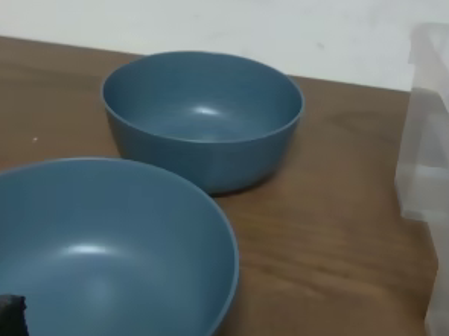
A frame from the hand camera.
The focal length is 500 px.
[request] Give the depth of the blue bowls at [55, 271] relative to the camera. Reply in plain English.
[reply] Roughly 12.1 in.
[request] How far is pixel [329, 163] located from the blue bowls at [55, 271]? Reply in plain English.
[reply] I'd say 9.9 in.
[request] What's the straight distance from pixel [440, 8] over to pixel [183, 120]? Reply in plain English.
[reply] roughly 12.4 in
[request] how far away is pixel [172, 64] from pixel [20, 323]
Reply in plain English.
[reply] Close to 14.9 in.
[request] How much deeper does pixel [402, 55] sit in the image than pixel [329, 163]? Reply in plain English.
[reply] Around 4.7 in, I think.
